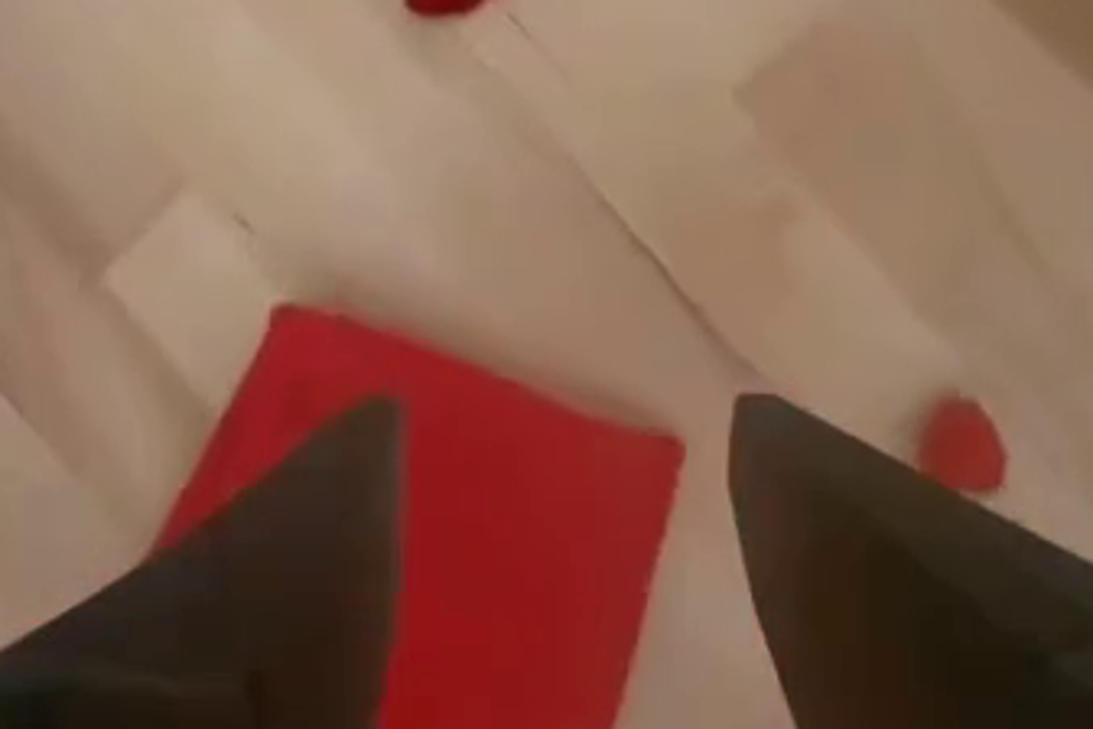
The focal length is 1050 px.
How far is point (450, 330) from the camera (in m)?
0.314
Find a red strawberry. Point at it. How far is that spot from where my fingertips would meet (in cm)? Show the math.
Where the fingertips would meet: at (584, 429), depth ≈ 10.9 cm
Red strawberry: at (964, 447), depth ≈ 30.0 cm
Ahead = object depth - fingertip depth = 30.0 - 10.9 = 19.1 cm
Right of the fingertips ≈ 12.8 cm
Down from the fingertips ≈ 3.8 cm
Total distance = √(ahead² + right² + down²) = √(19.1² + 12.8² + 3.8²) = 23.3 cm
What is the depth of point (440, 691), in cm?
31.2
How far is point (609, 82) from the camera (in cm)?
30.3
